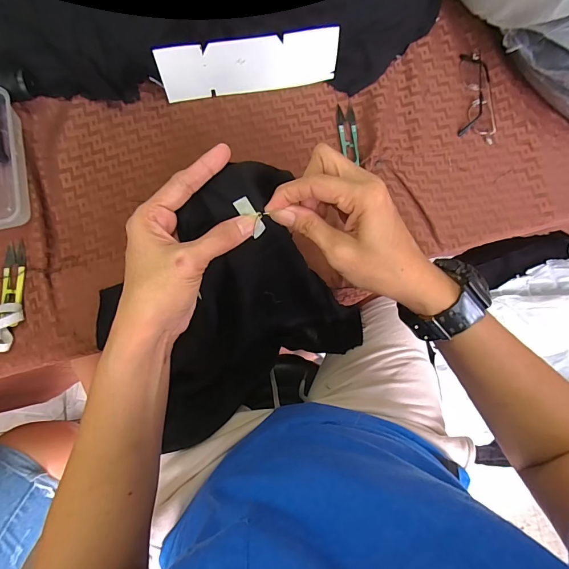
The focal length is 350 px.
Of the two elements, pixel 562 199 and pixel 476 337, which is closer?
pixel 476 337

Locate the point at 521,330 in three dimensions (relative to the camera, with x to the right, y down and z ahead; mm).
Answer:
(376, 73, 560)

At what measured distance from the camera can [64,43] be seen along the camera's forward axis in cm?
40.5

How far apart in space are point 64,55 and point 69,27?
1.23 inches

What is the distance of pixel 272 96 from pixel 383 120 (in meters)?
0.158

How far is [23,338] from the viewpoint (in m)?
0.402

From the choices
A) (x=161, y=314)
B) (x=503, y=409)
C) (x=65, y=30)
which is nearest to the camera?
(x=161, y=314)

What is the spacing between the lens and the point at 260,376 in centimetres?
56.6

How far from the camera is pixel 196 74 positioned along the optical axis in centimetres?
45.8

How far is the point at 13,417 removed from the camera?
989 millimetres

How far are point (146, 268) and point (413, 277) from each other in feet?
0.626

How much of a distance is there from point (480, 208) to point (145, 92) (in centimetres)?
48.4

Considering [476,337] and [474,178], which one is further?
[474,178]

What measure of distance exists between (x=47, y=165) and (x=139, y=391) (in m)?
0.366

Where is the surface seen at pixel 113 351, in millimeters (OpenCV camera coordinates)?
(-119, 46, 245)

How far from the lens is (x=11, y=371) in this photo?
40.6cm

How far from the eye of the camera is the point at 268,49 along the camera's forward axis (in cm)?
44.9

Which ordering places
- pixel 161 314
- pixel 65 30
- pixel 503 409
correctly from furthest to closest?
pixel 65 30 > pixel 503 409 > pixel 161 314

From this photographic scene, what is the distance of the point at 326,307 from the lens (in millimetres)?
456

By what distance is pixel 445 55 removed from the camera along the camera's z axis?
52.0cm

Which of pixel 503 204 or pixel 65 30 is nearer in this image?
pixel 65 30

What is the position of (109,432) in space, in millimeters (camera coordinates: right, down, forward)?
(-127, 107, 257)

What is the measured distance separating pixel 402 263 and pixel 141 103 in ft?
1.395
